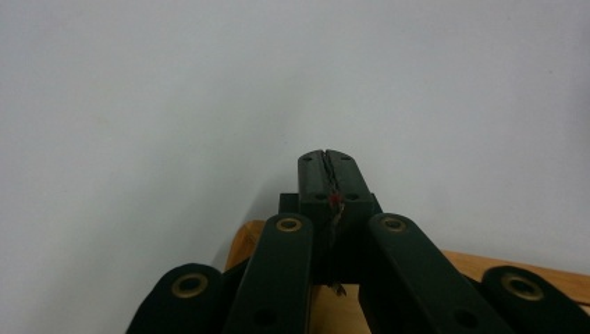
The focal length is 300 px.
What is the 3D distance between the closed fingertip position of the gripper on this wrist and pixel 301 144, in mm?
31

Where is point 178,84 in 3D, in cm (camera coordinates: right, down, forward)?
(-5.9, -4.2, 15.2)

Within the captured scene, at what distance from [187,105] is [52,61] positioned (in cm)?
8.0

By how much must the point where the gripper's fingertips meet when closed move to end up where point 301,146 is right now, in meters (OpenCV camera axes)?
(-0.007, -0.017, 0.024)

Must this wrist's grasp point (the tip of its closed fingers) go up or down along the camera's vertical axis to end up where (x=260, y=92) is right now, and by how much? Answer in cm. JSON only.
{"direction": "up", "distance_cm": 4.5}

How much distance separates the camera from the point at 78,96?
14.9cm

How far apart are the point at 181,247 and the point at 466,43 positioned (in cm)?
17.7

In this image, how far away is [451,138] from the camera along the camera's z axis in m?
0.14

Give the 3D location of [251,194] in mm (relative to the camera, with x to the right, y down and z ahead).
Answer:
(-19, 11, 128)

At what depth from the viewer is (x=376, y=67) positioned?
0.517ft

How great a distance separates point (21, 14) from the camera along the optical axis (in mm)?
172

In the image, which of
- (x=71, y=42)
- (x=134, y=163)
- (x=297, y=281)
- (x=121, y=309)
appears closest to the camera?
(x=297, y=281)

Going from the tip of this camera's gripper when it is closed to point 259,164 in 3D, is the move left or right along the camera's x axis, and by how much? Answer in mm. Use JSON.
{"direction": "left", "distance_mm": 25}

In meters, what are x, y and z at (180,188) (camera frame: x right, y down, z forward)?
(-0.049, 0.009, 0.129)

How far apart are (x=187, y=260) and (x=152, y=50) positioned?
0.11 meters

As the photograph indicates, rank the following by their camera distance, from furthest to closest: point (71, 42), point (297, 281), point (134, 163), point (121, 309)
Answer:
point (71, 42) > point (134, 163) > point (121, 309) > point (297, 281)

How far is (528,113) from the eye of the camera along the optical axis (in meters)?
0.15

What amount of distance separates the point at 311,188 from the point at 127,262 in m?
0.08

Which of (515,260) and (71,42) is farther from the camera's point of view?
(71,42)

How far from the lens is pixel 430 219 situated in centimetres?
12.4

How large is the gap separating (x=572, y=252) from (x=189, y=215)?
0.505ft

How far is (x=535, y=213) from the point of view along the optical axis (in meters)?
0.12

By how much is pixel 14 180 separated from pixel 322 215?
5.48 inches

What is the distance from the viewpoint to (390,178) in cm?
13.2

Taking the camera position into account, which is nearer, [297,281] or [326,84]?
[297,281]

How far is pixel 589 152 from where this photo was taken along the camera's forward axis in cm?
13.7

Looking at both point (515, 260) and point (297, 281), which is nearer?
point (297, 281)
